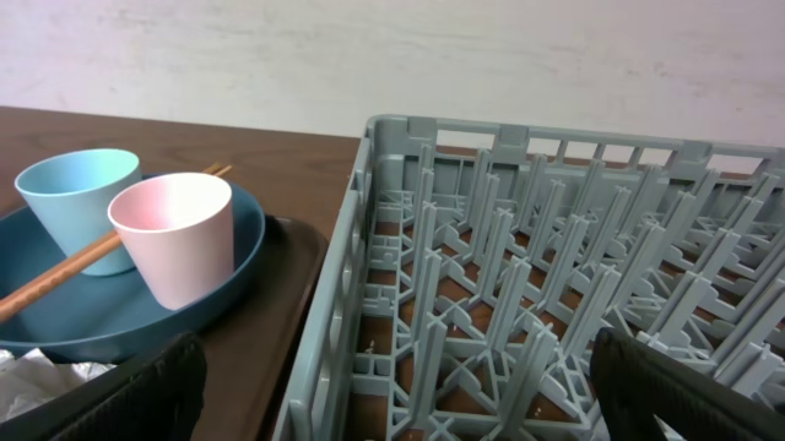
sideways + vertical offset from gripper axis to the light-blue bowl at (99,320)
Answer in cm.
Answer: Left: 20.8 centimeters and down: 11.3 centimeters.
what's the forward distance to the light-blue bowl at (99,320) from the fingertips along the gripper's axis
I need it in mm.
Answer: 154 millimeters.
